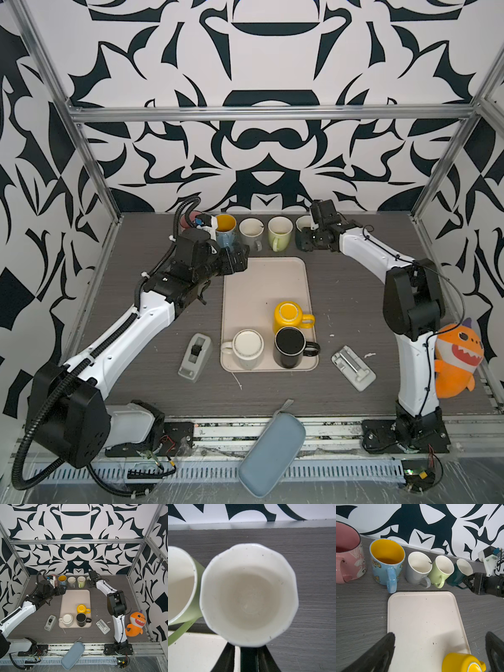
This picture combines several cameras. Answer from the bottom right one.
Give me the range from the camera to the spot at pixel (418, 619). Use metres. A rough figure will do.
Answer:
0.33 metres
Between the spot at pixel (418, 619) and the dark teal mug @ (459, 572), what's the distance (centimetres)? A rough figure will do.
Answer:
23 centimetres
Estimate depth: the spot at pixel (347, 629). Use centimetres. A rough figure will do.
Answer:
27 centimetres
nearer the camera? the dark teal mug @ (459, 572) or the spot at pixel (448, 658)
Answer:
The spot at pixel (448, 658)
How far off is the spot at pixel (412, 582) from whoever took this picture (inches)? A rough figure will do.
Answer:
14 inches
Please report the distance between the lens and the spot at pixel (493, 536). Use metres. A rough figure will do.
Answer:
0.49 metres
